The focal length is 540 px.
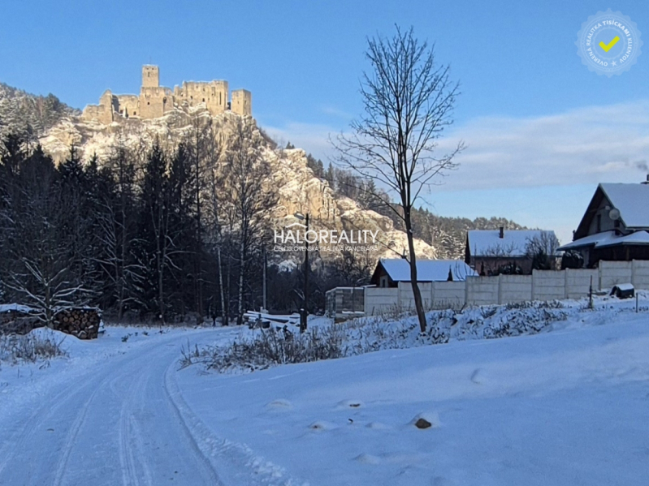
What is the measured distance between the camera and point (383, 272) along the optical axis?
49.1m

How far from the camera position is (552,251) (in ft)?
170

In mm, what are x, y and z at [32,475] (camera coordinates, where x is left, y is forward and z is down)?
(2683, 5009, 2145)

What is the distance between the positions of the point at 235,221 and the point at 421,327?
1061 inches

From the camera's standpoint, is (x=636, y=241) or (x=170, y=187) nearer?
(x=636, y=241)

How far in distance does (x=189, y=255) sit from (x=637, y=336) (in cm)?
3776

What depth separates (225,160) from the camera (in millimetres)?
43056

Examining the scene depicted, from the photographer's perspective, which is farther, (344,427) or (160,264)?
(160,264)

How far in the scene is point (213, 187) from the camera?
130 feet

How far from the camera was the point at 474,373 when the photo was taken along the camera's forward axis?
6826 millimetres

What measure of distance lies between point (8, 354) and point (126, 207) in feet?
89.0

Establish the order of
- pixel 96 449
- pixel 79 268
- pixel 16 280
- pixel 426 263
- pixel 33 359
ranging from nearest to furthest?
pixel 96 449
pixel 33 359
pixel 16 280
pixel 79 268
pixel 426 263

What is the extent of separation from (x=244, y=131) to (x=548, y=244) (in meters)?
34.0

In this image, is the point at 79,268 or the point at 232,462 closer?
the point at 232,462

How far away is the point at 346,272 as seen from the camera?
63846 millimetres

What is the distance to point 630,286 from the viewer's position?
22.4 m

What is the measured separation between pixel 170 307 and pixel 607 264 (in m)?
28.7

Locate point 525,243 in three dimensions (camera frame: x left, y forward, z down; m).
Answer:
(-20.98, 56.77, 0.00)

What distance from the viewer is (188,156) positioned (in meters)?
41.8

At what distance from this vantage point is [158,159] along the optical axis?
1653 inches

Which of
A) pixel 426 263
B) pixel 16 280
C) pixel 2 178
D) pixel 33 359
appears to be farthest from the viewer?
pixel 426 263

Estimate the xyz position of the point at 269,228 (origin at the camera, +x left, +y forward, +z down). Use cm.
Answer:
(421, 4153, -111)

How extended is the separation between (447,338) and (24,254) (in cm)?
2085
